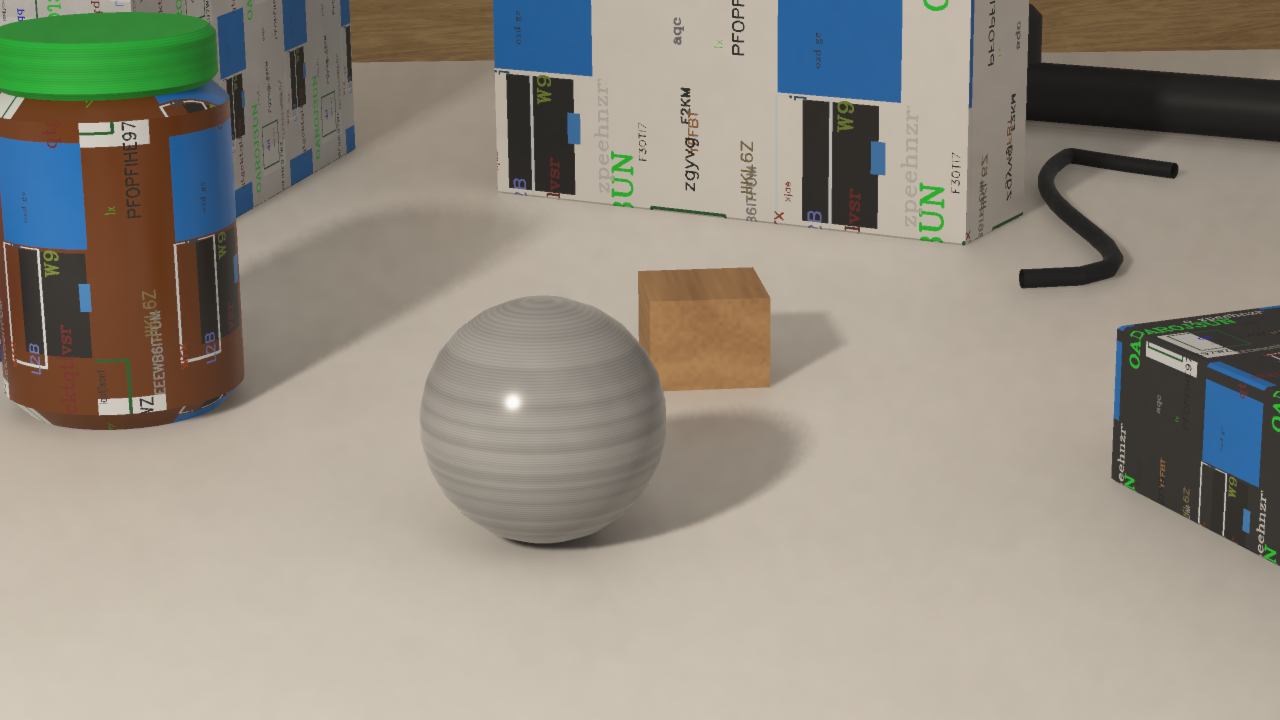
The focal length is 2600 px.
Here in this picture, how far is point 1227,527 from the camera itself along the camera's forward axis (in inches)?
23.82

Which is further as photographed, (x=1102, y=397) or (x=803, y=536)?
(x=1102, y=397)

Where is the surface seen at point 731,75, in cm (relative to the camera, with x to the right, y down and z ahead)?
(3.3, -10.1, 92.6)

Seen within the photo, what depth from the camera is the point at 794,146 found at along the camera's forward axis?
920 mm

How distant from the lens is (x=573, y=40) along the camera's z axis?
0.956m

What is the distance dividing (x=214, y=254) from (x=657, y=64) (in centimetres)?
28.0

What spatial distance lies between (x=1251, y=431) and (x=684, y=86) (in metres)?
0.384

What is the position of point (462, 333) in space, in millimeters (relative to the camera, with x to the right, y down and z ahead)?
(-41, -6, 597)

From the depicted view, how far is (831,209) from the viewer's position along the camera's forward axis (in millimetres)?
919

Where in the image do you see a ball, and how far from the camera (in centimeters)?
[543, 419], 57.8 centimeters

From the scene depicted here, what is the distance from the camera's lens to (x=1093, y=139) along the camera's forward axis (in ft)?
3.538

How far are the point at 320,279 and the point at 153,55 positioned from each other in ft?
0.635

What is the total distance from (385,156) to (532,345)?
0.490m

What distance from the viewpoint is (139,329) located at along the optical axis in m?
0.689

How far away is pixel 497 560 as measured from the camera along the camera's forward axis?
599 millimetres

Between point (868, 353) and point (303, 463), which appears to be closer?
point (303, 463)

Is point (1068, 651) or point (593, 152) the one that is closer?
point (1068, 651)

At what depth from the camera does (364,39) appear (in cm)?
387.9
